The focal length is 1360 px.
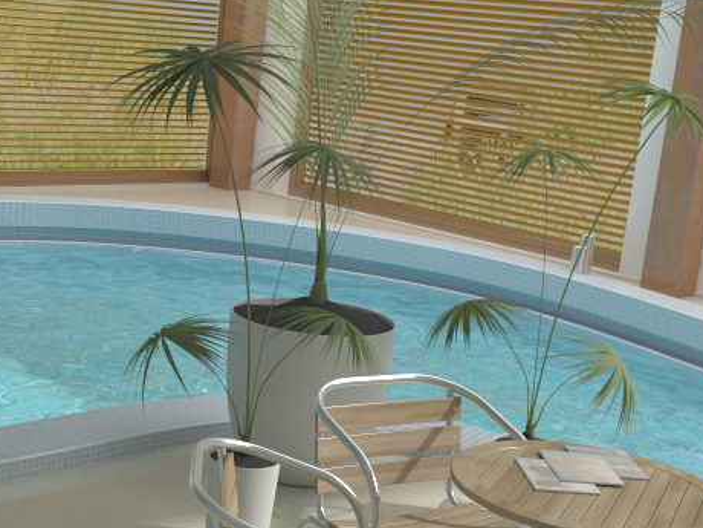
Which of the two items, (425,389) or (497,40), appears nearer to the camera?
(425,389)

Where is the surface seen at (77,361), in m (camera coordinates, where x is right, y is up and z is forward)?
(-1.56, -0.56, 7.62)

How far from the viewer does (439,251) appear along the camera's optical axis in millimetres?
10986

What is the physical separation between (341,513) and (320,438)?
1.14 m

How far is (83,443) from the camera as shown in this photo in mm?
5217

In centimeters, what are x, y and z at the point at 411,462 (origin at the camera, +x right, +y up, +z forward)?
(18, -61, 419)

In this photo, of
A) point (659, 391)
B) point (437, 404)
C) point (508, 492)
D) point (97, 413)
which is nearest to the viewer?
point (508, 492)

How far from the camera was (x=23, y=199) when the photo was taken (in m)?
11.1

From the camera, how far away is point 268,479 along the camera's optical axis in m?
4.47

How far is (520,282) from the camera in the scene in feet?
34.7

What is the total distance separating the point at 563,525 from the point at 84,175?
406 inches

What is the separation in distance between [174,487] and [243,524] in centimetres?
222

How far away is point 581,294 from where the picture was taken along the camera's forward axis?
10.2m

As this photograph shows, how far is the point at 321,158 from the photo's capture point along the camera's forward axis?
416 centimetres

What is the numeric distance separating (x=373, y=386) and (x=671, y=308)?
4779mm

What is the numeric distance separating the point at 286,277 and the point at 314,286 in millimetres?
5522

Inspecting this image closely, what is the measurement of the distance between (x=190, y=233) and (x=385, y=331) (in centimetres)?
630

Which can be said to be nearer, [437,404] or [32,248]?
[437,404]

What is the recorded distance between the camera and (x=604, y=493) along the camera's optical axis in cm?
338

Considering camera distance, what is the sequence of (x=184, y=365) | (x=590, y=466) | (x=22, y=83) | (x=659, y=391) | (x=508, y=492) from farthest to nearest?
(x=22, y=83), (x=659, y=391), (x=184, y=365), (x=590, y=466), (x=508, y=492)

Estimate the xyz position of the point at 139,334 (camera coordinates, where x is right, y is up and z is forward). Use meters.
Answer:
(-1.33, -0.44, 8.42)

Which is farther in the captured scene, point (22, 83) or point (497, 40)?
point (22, 83)

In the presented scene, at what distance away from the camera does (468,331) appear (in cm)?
491
